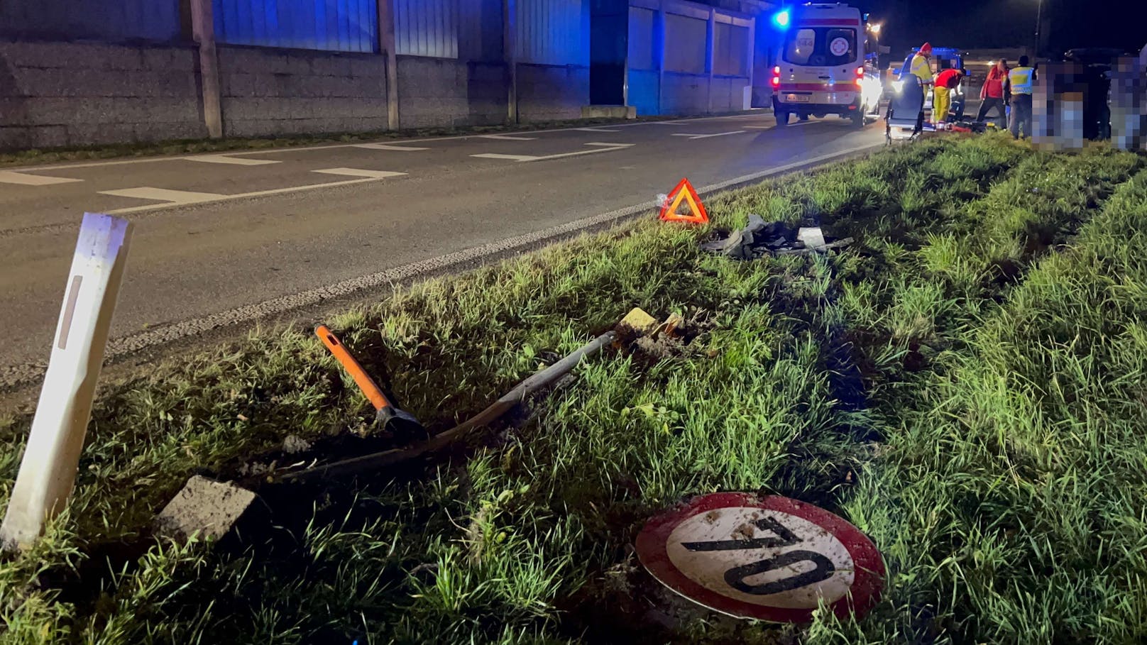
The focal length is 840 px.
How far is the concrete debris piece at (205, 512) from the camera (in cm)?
220.3
